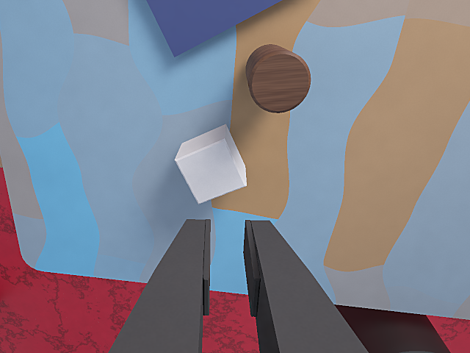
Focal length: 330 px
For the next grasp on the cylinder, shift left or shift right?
right
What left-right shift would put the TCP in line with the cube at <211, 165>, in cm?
left by 0.6cm
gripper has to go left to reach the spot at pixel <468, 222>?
no
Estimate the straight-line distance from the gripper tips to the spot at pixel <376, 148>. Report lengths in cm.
approximately 16.2cm
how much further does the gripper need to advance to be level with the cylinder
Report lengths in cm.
approximately 6.6cm
